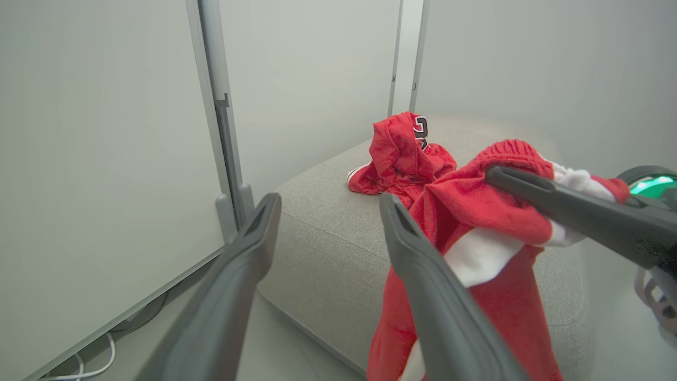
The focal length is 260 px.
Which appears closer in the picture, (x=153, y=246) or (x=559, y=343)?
(x=559, y=343)

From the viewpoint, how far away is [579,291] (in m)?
0.310

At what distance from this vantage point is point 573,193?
0.125 metres

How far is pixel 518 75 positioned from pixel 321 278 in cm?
117.3

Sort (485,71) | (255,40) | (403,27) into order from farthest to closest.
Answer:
1. (403,27)
2. (485,71)
3. (255,40)

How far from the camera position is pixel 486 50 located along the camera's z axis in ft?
3.608

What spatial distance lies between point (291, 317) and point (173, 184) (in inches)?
15.82

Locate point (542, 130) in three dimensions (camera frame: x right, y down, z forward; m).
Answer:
(0.836, -0.211, 1.046)

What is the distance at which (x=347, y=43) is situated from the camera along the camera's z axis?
3.345 feet

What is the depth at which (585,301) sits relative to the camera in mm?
302

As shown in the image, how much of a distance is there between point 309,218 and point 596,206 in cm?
37.8

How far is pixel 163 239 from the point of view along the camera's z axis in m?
0.607

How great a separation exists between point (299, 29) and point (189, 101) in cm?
41.9

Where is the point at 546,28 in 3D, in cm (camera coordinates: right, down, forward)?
(78.5, -58.3, 94.8)

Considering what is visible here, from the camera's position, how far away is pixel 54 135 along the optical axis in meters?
0.403

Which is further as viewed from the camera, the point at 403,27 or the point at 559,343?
the point at 403,27

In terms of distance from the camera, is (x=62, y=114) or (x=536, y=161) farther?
(x=62, y=114)

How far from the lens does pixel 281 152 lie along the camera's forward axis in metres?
0.881

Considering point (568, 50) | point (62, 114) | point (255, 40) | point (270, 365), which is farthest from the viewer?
point (568, 50)

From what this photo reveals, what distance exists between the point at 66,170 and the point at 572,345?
2.528ft

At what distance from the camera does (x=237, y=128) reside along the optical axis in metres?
0.708

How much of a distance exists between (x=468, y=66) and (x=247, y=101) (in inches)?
39.54

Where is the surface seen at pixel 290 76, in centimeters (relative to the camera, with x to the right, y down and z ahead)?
(-15.4, -33.4, 81.5)
